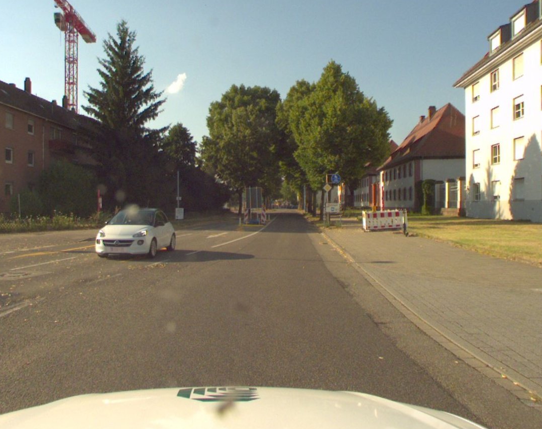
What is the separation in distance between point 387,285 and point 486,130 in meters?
34.2

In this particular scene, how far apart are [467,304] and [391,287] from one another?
1856 millimetres

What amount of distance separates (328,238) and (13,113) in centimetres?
2823

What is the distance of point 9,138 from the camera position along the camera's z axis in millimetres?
36533

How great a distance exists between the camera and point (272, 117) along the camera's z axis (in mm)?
63741

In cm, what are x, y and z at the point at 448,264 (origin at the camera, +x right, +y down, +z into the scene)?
(442, 126, 1322)

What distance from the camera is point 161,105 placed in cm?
4495

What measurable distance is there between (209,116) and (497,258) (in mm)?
56983

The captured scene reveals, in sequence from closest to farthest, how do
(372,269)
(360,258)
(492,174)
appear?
(372,269)
(360,258)
(492,174)

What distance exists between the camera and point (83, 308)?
6.96 m

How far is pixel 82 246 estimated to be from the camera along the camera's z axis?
59.2 feet

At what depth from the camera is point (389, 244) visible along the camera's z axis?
19.7 m

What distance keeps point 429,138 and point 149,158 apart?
36383 mm

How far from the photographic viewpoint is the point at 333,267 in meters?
12.7

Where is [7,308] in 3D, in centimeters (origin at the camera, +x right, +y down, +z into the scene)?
(-398, 139, 690)

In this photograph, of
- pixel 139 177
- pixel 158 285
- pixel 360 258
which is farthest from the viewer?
pixel 139 177

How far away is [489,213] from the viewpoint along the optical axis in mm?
40017

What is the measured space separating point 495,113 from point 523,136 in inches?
208

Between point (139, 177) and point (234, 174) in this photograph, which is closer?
point (139, 177)

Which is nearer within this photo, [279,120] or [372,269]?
[372,269]

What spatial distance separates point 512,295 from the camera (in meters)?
8.84

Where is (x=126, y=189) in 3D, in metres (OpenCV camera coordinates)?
(-12.97, -2.14, 41.74)

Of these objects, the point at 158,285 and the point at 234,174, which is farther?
the point at 234,174
